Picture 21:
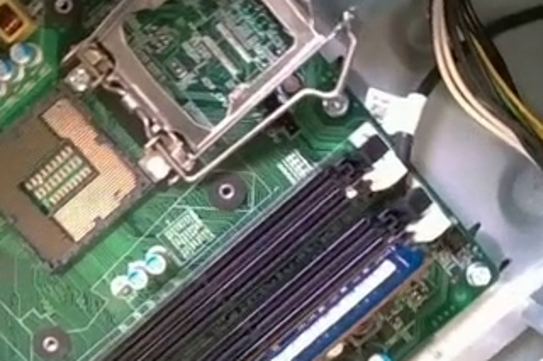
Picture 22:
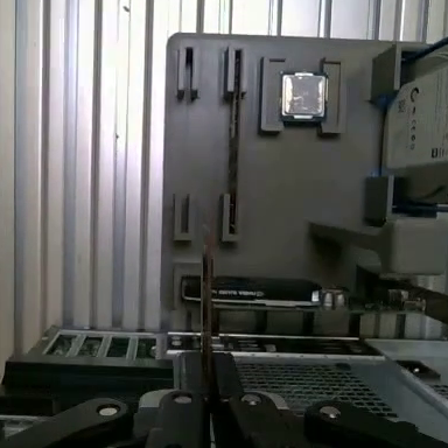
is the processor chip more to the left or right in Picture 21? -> left
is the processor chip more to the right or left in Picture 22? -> right
